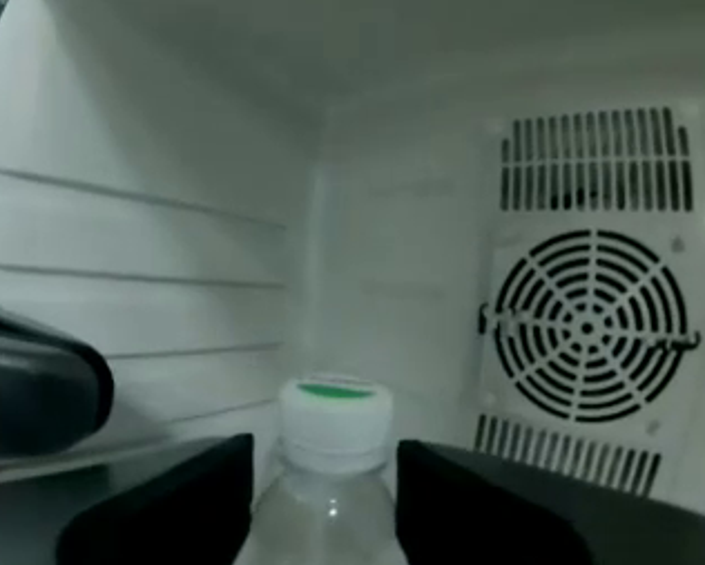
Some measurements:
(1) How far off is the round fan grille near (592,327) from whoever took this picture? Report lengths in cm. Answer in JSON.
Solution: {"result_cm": 12.2}
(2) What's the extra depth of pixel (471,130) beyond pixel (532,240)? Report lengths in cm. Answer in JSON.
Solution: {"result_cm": 2.3}
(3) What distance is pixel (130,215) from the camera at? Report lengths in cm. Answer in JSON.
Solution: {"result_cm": 14.2}
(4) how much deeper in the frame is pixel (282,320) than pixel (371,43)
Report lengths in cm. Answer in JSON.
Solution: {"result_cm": 6.5}
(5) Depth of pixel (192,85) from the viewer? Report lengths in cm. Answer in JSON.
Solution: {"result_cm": 15.8}
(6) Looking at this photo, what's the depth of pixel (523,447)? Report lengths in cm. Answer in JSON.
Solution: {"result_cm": 14.4}
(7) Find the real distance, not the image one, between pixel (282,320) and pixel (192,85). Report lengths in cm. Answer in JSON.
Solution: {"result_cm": 15.7}
